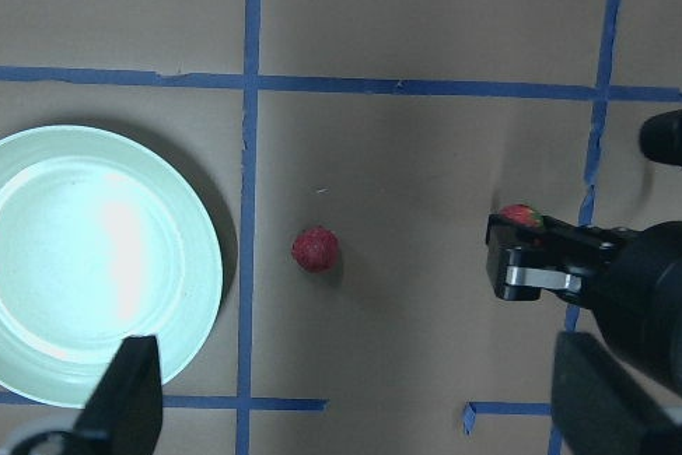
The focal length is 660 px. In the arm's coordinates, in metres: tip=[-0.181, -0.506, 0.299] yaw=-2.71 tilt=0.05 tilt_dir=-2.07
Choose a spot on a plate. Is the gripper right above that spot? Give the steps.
Plate: at (70, 244)
Going straight down, the gripper lands at: (318, 173)
Gap right in the image ~ -0.172 m
Gap up in the image ~ -0.046 m
Image right, in the arm's axes = (cos(yaw), sin(yaw)) = (cos(-2.71), sin(-2.71)) = (-0.908, -0.418)
Image up, in the arm's axes = (-sin(yaw), cos(yaw)) = (0.418, -0.908)
Move = gap right * image right + gap up * image up = -0.172 * (-0.908, -0.418) + (-0.046) * (0.418, -0.908) = (0.137, 0.114) m
Target = tip + move = (-0.181, -0.506) + (0.137, 0.114) = (-0.044, -0.392) m
Distance to move = sqrt(0.137**2 + 0.114**2) = 0.178 m
Lined up (within 0.02 m)? 0.178 >= 0.02, so no
